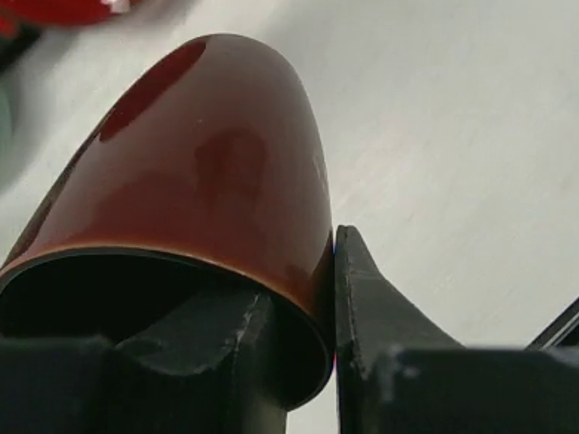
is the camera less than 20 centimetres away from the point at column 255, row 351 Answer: Yes.
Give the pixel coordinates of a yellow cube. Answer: Not in this picture.
